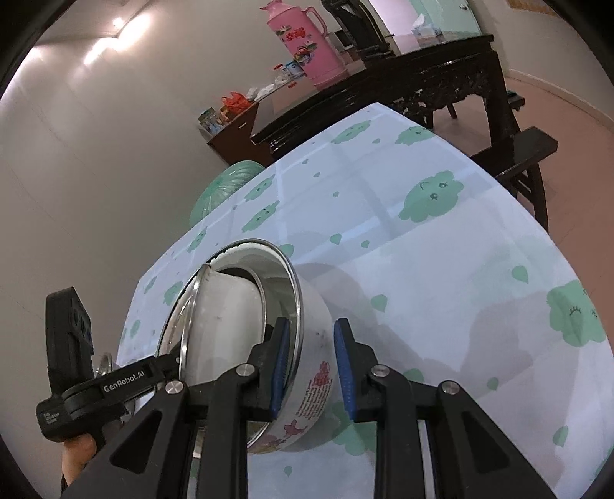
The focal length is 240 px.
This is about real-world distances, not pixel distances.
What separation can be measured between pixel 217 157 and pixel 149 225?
143.6cm

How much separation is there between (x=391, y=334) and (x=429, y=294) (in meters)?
0.036

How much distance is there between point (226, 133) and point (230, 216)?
2.238m

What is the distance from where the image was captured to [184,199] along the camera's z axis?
1440mm

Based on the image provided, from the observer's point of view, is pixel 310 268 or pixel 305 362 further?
pixel 310 268

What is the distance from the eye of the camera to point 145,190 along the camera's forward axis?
1.109 m

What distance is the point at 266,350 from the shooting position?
9.2 cm

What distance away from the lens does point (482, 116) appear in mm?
1182

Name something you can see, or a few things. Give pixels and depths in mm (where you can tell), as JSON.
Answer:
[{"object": "dark wooden table", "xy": [422, 77], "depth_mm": 478}, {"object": "pink thermos", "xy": [302, 42]}]

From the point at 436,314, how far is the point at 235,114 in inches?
106.47

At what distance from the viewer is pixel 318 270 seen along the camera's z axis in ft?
0.674

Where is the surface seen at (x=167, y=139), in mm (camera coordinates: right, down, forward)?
(-1169, -1037, 1483)

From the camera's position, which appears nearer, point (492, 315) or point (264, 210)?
point (492, 315)

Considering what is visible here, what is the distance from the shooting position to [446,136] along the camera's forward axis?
129.8 cm

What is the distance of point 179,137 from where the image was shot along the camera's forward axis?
1.650 meters

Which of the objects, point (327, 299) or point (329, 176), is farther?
point (329, 176)

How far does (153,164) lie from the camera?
1.247m

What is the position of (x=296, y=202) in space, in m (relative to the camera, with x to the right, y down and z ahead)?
(-0.017, -0.079, 0.289)
